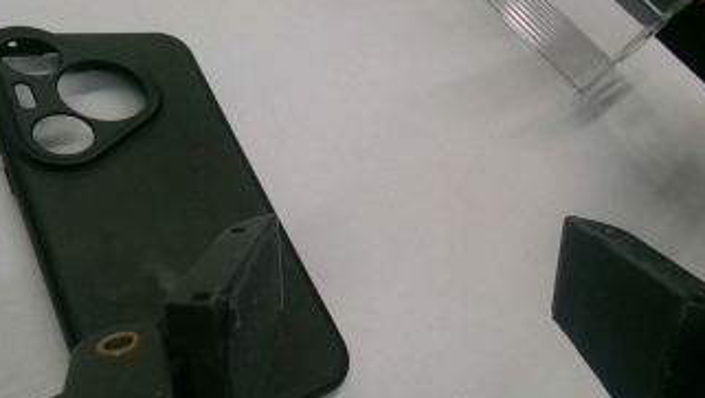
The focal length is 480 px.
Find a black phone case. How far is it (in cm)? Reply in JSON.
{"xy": [130, 203], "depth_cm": 15.9}
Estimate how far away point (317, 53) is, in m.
0.256
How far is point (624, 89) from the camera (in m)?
0.404
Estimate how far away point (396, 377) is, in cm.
18.2
